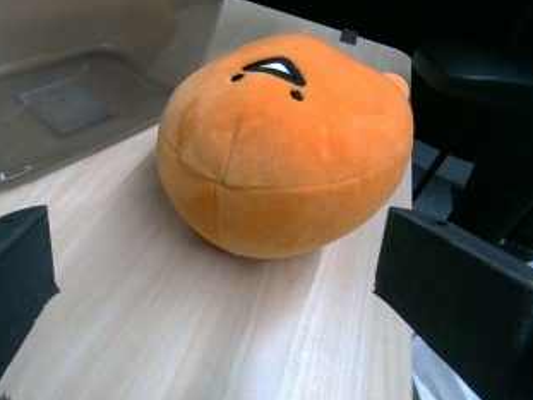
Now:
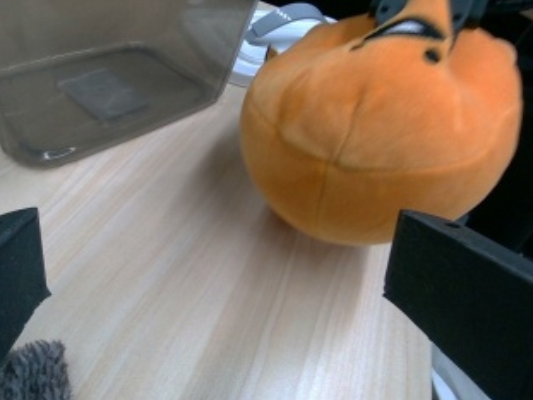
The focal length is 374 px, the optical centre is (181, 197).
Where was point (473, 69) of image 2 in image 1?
moved
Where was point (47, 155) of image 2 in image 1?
[2, 175]
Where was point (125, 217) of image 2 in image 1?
[86, 241]
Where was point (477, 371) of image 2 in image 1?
on the gripper
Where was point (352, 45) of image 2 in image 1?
moved
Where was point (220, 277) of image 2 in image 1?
[188, 304]
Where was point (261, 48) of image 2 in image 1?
hidden
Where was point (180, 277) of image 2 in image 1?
[145, 306]
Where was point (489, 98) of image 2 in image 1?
moved
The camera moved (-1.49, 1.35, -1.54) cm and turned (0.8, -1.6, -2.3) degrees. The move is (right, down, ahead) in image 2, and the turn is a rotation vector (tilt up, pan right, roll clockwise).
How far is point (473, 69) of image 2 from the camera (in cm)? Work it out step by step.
In image 1: it moved, so can't triangulate
Estimated depth ≈ 14.5 cm
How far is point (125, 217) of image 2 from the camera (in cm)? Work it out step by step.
In image 1: (86, 241)
Lens distortion: small
Without the rotation = (86, 241) rotated by (-0.8, 1.6, 2.3) degrees = (95, 242)
Disparity in x = 95 − 125 = -30 px
Pixels from centre = 95 − 181 = -86 px
Depth = (focal length × move right − pixels from centre × move ahead) ÷ disparity = (374 × (-1.49) − (-86) × (-1.54)) ÷ (-30) = (-557.26 − 132.44) ÷ (-30) = -689.7 ÷ (-30) = 23.0 cm
